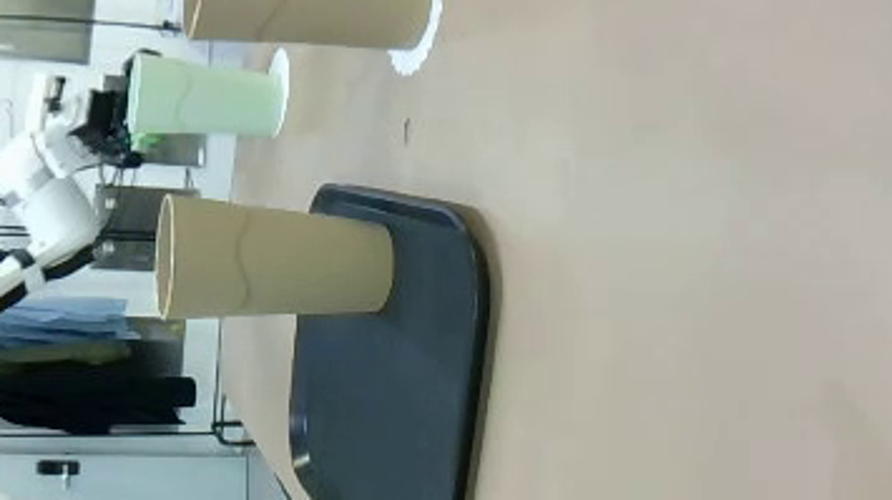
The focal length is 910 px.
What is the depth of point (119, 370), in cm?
435.5
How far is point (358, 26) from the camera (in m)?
0.58
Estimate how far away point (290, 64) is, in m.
0.91
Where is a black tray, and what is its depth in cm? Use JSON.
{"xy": [383, 383], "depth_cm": 63.8}
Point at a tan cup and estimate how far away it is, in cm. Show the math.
Pixel: (232, 257)
Opposite edges: (157, 257), (393, 257)
Size in pixels = 393 - 157 = 236 px
True size ~ 16.2 cm
Distance = focal length * true size / size in pixels = 910 * 16.2 / 236 = 62.5 cm
